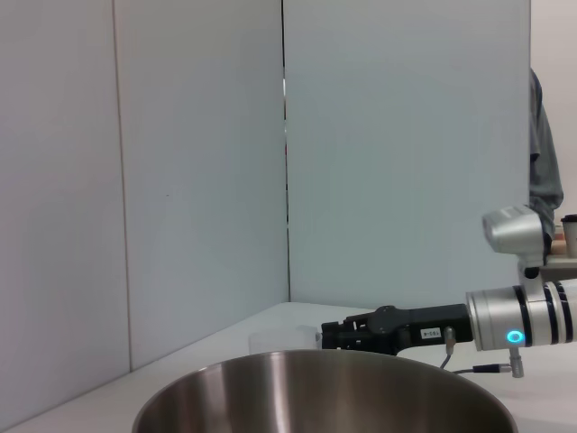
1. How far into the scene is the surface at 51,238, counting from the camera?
approx. 22.2 in
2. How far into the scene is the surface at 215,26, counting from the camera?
approx. 32.3 in
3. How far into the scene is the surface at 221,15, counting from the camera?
approx. 32.9 in
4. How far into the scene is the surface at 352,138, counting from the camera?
approx. 37.8 in
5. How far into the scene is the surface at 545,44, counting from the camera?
approx. 89.1 in
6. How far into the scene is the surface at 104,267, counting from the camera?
approx. 24.7 in
